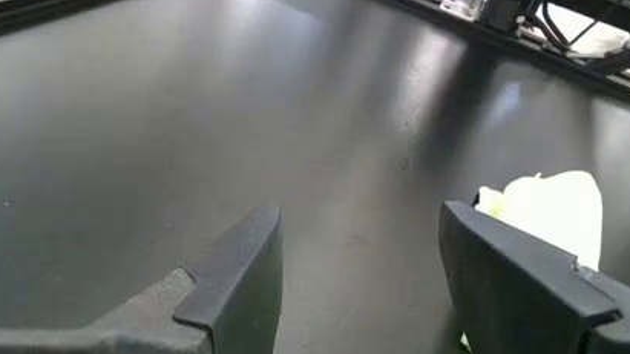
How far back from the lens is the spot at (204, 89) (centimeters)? It's about 45.1 centimeters away.
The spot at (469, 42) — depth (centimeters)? 72.9 centimeters or so.
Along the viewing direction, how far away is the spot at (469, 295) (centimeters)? 9.2 centimeters, roughly.
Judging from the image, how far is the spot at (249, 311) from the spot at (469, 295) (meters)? About 0.041 meters.
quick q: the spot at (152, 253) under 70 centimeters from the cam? yes
